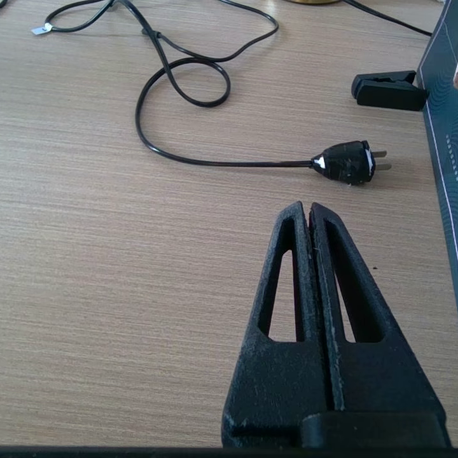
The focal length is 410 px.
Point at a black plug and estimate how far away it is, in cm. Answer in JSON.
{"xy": [345, 164], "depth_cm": 24.3}
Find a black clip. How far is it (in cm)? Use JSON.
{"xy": [382, 90], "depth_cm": 27.8}
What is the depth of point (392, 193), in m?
0.25
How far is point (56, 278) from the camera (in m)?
0.22
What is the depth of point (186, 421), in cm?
18.6
